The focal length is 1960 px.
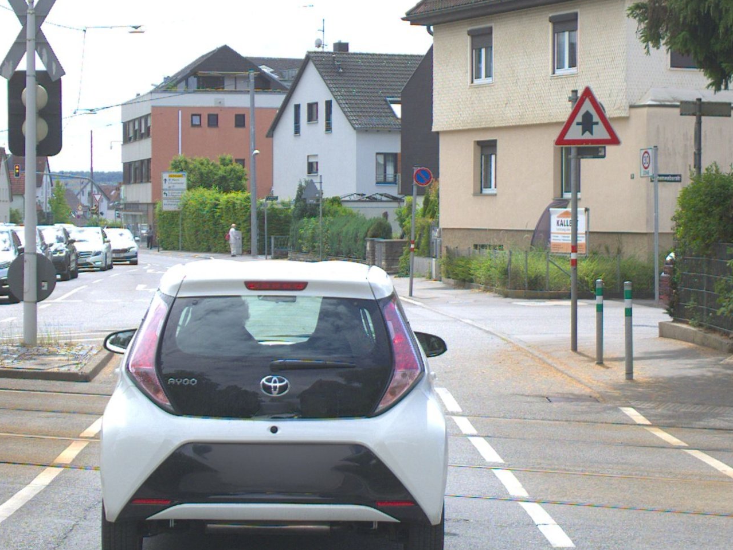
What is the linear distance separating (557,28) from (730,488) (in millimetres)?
34664

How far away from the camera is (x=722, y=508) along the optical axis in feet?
40.0

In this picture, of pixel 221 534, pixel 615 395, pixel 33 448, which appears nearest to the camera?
pixel 221 534

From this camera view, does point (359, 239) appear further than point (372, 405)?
Yes

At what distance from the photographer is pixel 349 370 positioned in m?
8.70

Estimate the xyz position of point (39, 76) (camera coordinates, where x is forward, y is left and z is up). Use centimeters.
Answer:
(2295, 383, 231)

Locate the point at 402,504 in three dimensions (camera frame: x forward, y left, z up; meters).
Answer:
(8.48, -0.15, -0.98)

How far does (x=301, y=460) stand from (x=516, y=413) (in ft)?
30.8

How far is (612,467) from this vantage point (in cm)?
1405

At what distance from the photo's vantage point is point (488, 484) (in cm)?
1294

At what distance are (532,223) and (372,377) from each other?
131 feet

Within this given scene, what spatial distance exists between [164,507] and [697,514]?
4.52 m

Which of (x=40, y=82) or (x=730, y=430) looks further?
(x=40, y=82)

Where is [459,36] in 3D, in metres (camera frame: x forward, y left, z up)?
(51.33, -2.45, 6.18)

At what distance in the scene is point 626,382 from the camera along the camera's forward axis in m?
20.2

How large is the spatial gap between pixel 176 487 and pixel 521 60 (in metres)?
40.7

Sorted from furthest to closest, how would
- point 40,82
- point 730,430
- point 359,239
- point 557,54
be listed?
point 359,239, point 557,54, point 40,82, point 730,430

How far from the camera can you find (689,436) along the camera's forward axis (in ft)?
53.3

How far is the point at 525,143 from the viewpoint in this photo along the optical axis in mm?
48658

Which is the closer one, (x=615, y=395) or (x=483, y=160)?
(x=615, y=395)

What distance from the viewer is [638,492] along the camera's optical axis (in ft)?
42.0

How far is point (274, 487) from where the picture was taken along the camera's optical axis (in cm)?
850

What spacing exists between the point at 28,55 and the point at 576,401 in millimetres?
8278
